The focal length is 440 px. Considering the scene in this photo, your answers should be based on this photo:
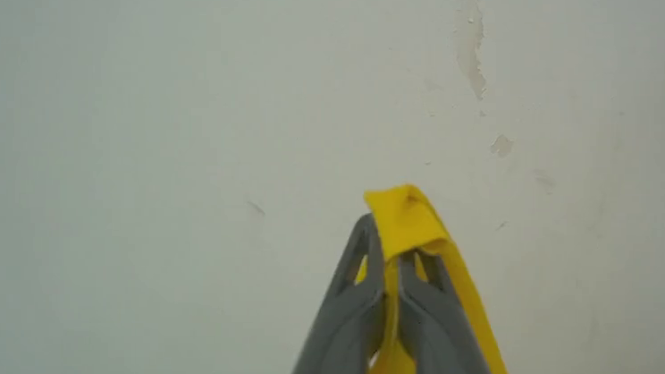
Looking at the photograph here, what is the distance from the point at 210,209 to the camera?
1.038 ft

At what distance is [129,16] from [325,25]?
127mm

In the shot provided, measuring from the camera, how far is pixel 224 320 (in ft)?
1.089

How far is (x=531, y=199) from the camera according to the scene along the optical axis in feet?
1.037

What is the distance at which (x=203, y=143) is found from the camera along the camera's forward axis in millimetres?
310

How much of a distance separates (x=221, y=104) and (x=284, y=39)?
0.204 ft

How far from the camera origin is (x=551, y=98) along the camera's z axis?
31.1 centimetres

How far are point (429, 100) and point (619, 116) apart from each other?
0.150 meters

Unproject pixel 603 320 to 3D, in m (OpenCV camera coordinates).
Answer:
(0.215, 0.109, 0.329)

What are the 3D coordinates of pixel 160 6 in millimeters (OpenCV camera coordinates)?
(-113, -119, 303)

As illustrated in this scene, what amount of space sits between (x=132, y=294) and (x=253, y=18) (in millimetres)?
206

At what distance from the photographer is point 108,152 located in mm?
310

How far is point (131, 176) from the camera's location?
0.312 metres

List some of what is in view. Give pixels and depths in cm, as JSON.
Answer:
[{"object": "pale scuffed wall", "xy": [104, 30], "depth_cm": 30.4}]

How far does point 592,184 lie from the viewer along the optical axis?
1.025ft
